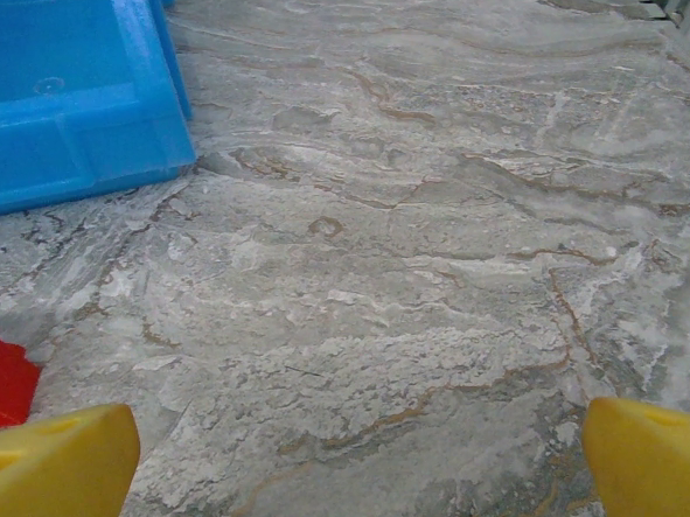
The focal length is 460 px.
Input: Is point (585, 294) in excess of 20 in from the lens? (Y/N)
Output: N
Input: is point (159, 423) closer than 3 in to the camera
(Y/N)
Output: N
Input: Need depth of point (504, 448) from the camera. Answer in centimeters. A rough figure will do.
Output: About 15 cm.
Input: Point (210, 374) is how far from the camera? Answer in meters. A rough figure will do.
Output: Around 0.16 m.
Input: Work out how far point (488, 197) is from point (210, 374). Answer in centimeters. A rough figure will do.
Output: Close to 14 cm.
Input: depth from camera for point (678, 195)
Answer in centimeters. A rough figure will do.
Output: Roughly 21 cm from the viewpoint.
